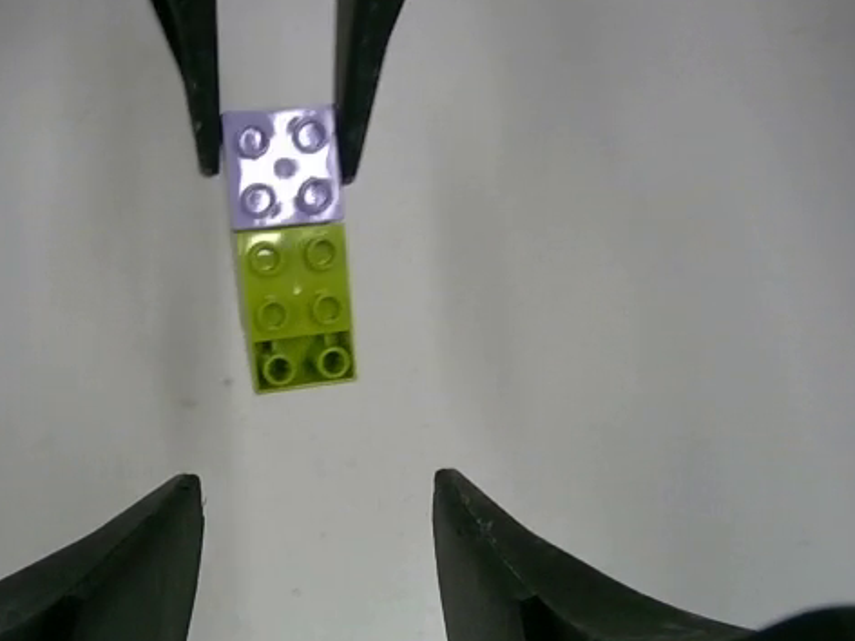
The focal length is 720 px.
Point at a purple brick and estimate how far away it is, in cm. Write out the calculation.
Position in the image: (279, 153)
Opposite edges: (277, 111), (287, 225)
Size in the image = √((287 - 277)² + (225 - 111)²) = 114 px
True size ≈ 3.1 cm
Distance from the camera = focal length · true size / size in the image = 720 · 3.1 / 114 = 19.6 cm
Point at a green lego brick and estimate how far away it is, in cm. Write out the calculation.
Position in the image: (292, 267)
Opposite edges: (289, 229), (303, 386)
Size in the image = √((303 - 289)² + (386 - 229)²) = 158 px
True size ≈ 4.6 cm
Distance from the camera = focal length · true size / size in the image = 720 · 4.6 / 158 = 21.0 cm
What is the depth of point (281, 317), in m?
0.207
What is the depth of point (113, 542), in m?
0.106
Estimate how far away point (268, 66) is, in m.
0.498
